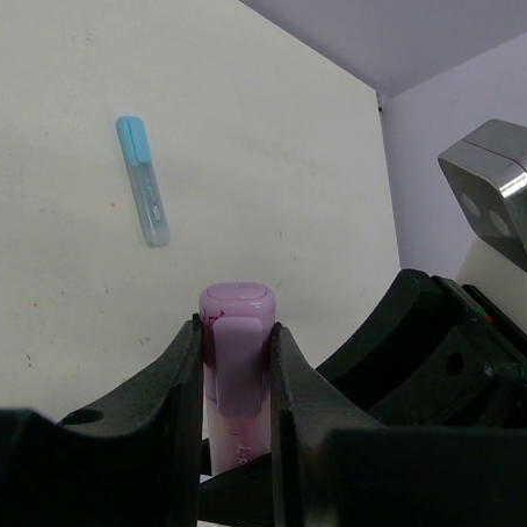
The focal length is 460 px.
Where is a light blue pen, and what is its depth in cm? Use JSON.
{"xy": [131, 132], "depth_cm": 40.0}
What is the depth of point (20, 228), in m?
0.34
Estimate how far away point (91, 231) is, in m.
0.37
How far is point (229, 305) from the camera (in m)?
0.14
